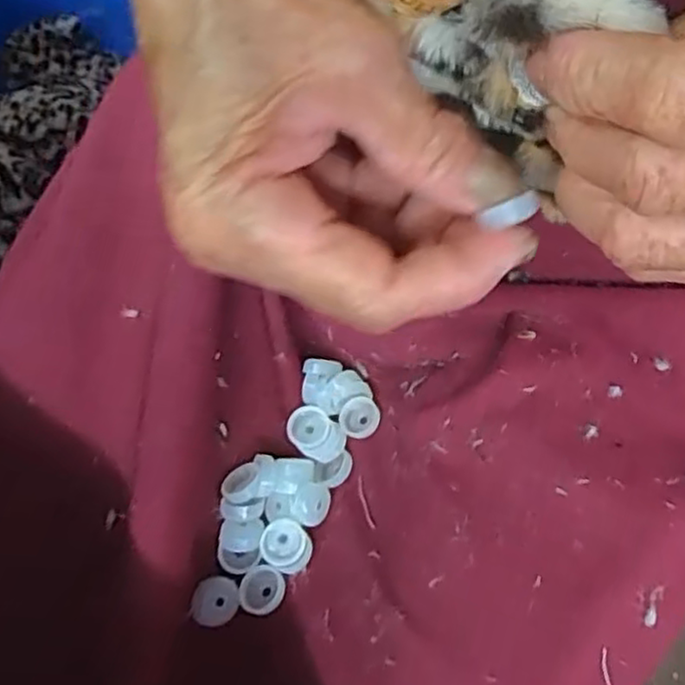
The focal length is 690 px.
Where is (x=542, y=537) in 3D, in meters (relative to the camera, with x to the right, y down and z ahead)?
(0.068, 0.064, 0.231)

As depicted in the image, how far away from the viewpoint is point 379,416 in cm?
29.5

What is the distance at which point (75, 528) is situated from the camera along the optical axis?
0.913ft

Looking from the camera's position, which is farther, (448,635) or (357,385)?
(357,385)

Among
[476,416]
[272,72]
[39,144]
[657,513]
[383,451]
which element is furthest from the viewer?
[39,144]

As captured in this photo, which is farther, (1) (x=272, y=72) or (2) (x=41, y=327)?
(2) (x=41, y=327)

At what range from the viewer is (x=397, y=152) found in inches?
6.59

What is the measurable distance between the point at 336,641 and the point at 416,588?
39 millimetres

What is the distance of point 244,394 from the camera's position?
0.302 m

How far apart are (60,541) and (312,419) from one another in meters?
0.097

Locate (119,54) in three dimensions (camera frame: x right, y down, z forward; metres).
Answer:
(-0.335, -0.447, 1.091)

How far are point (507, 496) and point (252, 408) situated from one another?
4.54 inches

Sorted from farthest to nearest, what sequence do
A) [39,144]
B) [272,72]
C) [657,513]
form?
[39,144] → [657,513] → [272,72]

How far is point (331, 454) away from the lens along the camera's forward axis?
295 millimetres

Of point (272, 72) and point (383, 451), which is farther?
point (383, 451)

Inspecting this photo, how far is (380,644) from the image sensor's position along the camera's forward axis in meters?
0.241

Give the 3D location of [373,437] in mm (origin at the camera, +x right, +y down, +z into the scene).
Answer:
(15, 38, 292)

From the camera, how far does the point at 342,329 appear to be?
0.893 feet

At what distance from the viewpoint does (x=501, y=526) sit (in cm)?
23.6

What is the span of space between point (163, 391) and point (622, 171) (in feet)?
0.621

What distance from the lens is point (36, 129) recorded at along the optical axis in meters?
0.973

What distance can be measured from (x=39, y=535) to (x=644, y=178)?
0.243 m
